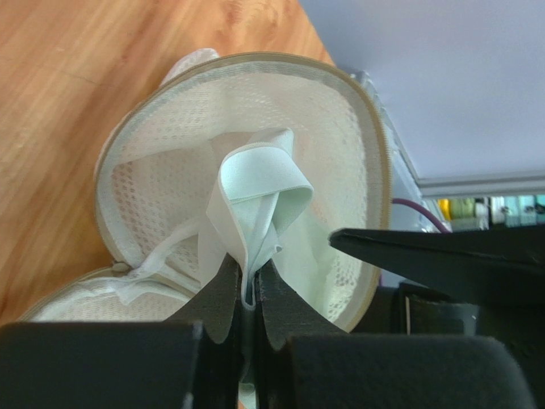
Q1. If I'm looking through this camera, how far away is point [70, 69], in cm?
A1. It's roughly 18.2 centimetres from the lens.

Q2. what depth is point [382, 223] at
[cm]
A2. It's roughly 18.7 centimetres from the lens.

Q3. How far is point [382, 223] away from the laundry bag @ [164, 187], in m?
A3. approx 0.112 metres

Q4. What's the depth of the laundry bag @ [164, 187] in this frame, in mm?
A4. Approximately 189 millimetres.

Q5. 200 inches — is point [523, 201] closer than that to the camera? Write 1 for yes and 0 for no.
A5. 1

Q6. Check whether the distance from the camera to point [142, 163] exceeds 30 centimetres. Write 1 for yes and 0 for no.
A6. 0

